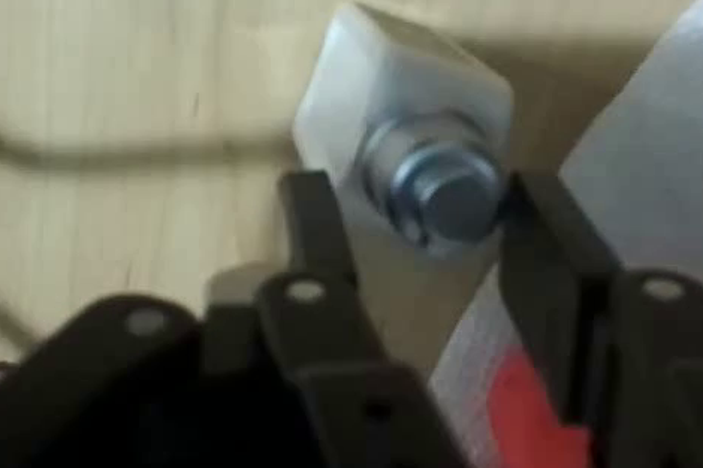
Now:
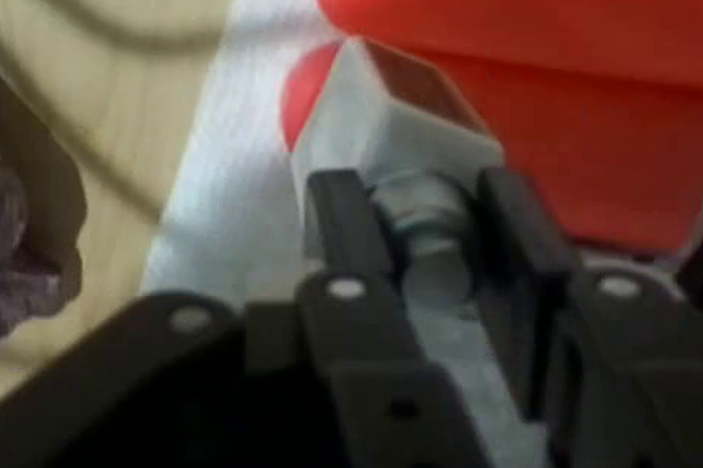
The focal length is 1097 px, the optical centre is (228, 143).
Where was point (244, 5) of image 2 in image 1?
hidden
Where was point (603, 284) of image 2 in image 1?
on the gripper
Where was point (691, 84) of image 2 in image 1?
out of view
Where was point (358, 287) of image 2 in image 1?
on the gripper
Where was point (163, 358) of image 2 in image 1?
on the gripper
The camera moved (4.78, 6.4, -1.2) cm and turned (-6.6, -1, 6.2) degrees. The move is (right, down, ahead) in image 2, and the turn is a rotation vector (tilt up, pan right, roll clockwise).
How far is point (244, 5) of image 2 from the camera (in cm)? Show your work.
Same point in image 1: hidden, so can't triangulate
Estimated depth ≈ 26.5 cm
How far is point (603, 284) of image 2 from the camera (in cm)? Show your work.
Same point in image 1: it moves with the camera, so can't triangulate
Estimated depth ≈ 13.2 cm
